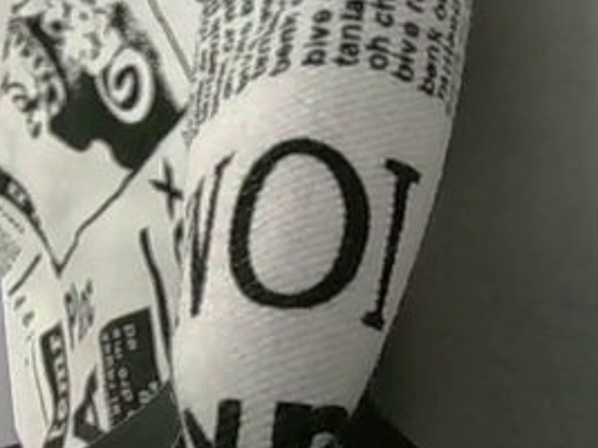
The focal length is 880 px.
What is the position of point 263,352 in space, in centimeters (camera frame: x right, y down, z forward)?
(-0.4, 1.3, 8.7)

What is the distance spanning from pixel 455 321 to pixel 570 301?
0.029 metres

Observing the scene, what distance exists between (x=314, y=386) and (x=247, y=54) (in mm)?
36

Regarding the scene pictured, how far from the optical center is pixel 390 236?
0.296 ft

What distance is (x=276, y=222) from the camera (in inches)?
3.47

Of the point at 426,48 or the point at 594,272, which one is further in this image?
the point at 594,272

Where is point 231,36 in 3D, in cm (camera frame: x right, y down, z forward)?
(-0.7, -2.1, 9.9)

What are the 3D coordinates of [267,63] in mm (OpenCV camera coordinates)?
(-3, -17, 93)

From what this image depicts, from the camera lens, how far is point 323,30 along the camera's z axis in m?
0.091

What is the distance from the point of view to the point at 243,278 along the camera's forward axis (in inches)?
3.49

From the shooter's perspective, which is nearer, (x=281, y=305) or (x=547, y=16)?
(x=281, y=305)

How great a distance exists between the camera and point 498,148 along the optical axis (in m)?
0.134

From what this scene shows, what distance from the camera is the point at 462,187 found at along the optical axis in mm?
143

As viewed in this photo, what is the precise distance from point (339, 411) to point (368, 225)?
0.019 metres

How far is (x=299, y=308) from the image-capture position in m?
0.088

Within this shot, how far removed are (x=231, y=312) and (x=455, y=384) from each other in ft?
0.239

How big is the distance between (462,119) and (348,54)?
2.19 inches

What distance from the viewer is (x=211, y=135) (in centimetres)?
9.6

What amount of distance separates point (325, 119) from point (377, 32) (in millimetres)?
11

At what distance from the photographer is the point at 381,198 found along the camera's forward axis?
89 millimetres
